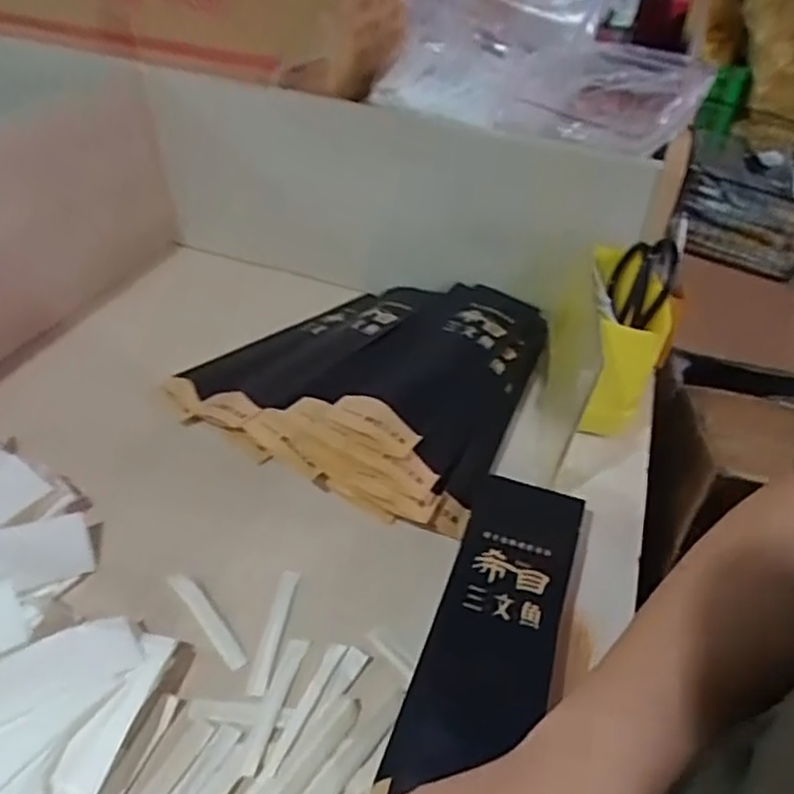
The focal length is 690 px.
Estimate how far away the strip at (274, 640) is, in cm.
46.3
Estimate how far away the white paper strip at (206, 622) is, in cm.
46.2
